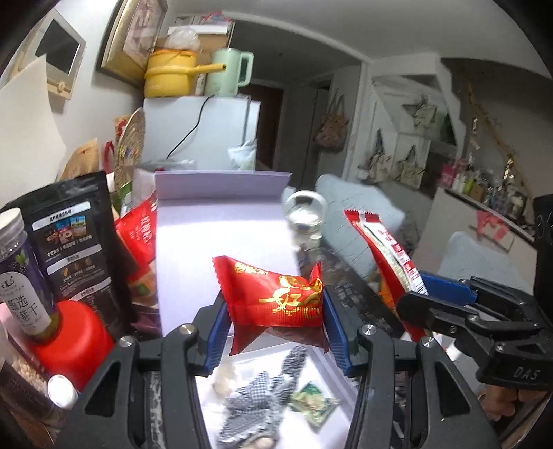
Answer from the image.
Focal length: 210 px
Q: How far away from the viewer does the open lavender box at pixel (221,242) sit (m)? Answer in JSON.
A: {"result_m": 0.320}
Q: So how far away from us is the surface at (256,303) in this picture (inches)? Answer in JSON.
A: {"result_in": 3.7}
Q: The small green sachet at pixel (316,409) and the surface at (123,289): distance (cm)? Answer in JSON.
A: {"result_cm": 32.2}
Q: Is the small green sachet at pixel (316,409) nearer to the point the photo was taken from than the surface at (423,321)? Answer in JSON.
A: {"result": false}
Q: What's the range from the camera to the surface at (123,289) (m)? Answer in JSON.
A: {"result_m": 0.241}
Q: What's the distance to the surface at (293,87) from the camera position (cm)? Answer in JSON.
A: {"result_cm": 299.3}
